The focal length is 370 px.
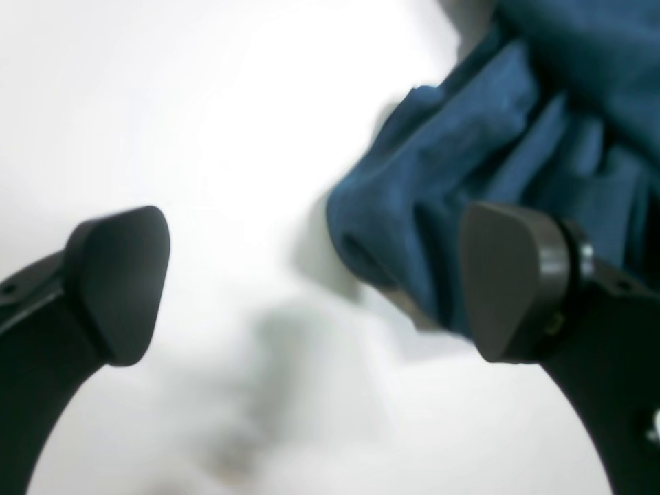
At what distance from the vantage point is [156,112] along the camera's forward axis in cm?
17.2

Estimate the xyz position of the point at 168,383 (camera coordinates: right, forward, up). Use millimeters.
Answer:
(-66, 151, -56)

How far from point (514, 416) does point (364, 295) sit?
0.081 meters

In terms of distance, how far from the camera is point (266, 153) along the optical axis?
17.1 centimetres

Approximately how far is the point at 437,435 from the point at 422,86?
0.505ft

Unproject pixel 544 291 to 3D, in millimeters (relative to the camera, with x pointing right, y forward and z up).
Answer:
(38, 66, -8)

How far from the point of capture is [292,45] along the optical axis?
183 mm

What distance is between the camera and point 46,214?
0.159 metres

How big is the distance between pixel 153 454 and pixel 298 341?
72 mm

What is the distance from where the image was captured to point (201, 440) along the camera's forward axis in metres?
0.147

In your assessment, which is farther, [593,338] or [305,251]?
[305,251]

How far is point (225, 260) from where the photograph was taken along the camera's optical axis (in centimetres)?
16.3

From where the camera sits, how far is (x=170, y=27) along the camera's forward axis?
7.17 inches

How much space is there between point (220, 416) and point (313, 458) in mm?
41

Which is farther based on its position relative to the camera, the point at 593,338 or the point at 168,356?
the point at 168,356

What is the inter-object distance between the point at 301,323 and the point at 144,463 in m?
0.082

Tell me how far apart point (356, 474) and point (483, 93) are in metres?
0.168

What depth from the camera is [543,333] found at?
2.83 inches

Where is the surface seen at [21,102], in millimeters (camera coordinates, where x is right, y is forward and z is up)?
(-143, 169, 67)

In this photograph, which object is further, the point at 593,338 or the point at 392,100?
the point at 392,100

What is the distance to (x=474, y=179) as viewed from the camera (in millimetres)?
169
